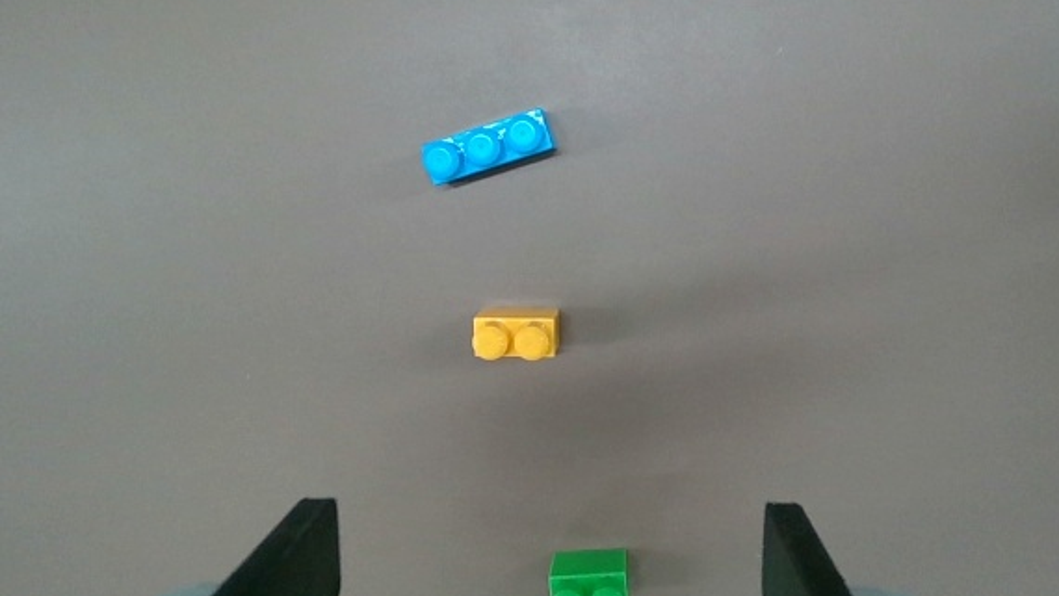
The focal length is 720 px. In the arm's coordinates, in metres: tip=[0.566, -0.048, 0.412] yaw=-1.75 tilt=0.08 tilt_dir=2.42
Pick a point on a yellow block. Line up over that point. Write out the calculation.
Yellow block: at (517, 335)
Going straight down, the gripper lands at: (609, 241)
Gap right in the image ≈ -0.070 m
Gap up in the image ≈ -0.064 m
Image right, in the arm's axes = (cos(yaw), sin(yaw)) = (cos(-1.75), sin(-1.75)) = (-0.178, -0.984)
Image up, in the arm's axes = (-sin(yaw), cos(yaw)) = (0.984, -0.178)
Move = gap right × image right + gap up × image up = -0.070 × (-0.178, -0.984) + (-0.064) × (0.984, -0.178) = (-0.051, 0.080) m
Goal = tip + move = (0.566, -0.048) + (-0.051, 0.080) = (0.515, 0.032) m
Length of the move = √((-0.051)² + 0.080²) = 0.095 m
Lined up to begin with (within 0.02 m)? 0.095 ≥ 0.02, so no
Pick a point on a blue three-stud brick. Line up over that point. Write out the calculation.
Blue three-stud brick: at (487, 147)
Going straight down, the gripper lands at: (609, 241)
Gap right in the image ≈ -0.087 m
Gap up in the image ≈ 0.077 m
Image right, in the arm's axes = (cos(yaw), sin(yaw)) = (cos(-1.75), sin(-1.75)) = (-0.178, -0.984)
Image up, in the arm's axes = (-sin(yaw), cos(yaw)) = (0.984, -0.178)
Move = gap right × image right + gap up × image up = -0.087 × (-0.178, -0.984) + 0.077 × (0.984, -0.178) = (0.091, 0.072) m
Goal = tip + move = (0.566, -0.048) + (0.091, 0.072) = (0.657, 0.024) m
Length of the move = √(0.091² + 0.072²) = 0.116 m
Lined up to begin with (within 0.02 m)? 0.116 ≥ 0.02, so no
